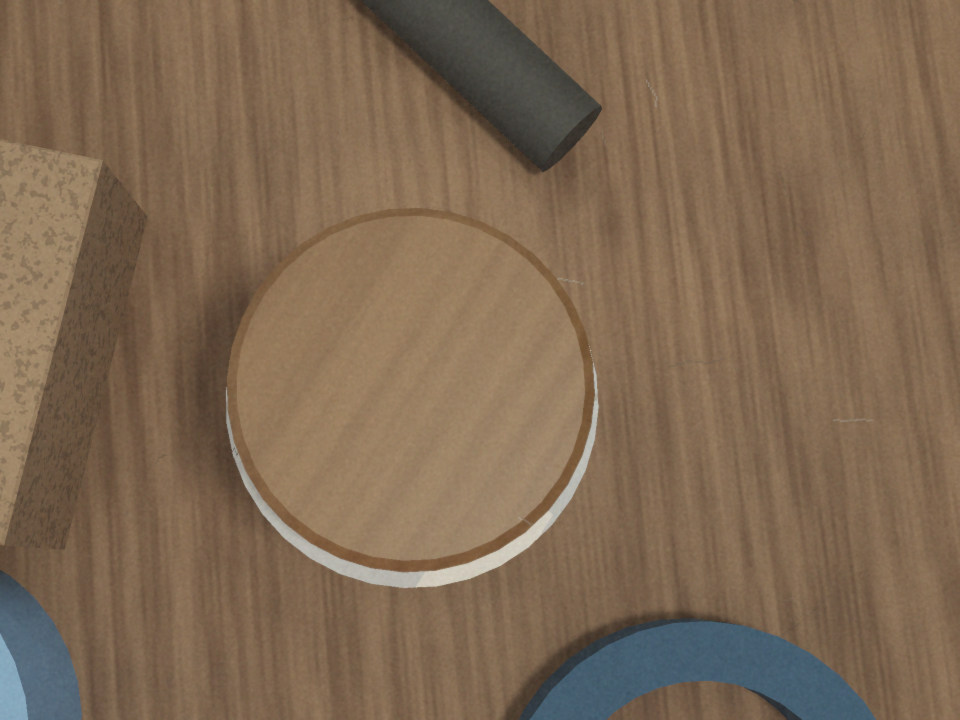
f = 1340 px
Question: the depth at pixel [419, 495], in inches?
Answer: 9.2

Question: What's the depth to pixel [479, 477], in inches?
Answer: 9.2

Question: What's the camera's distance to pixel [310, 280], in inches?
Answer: 9.4

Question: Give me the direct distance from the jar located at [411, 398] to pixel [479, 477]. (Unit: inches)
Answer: 0.7

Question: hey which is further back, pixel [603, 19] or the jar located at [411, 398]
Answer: pixel [603, 19]

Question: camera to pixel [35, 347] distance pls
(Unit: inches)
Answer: 12.7

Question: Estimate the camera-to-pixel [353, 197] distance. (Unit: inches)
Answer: 15.3

